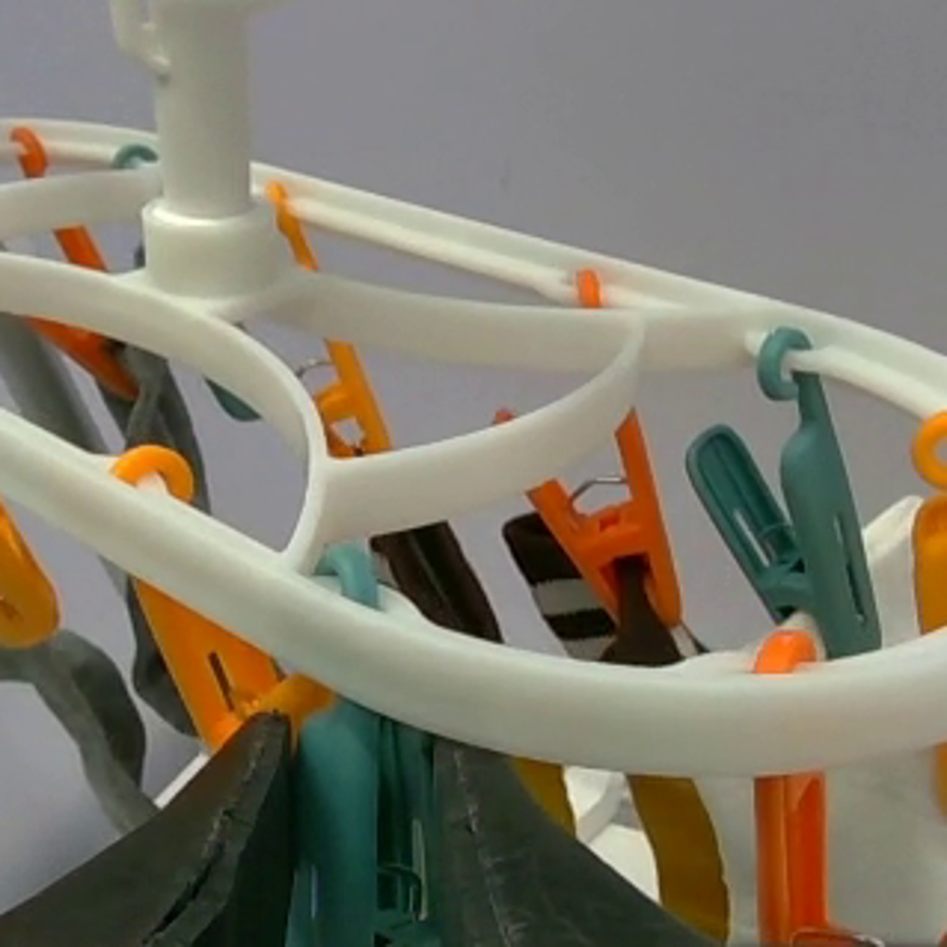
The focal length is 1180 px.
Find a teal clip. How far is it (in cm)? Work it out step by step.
Position in the image: (805, 562)
Edge pixels: (713, 520), (847, 483)
Span in the image = √((847 − 713)² + (520 − 483)²) = 139 px
True span ≈ 2.6 cm
Distance = focal length × true span / span in the image = 1180 × 2.6 / 139 = 22.1 cm
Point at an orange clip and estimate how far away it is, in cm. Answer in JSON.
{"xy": [227, 675], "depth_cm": 15.9}
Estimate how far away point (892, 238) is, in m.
0.407
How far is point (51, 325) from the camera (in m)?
0.215
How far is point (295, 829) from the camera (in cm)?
14.1
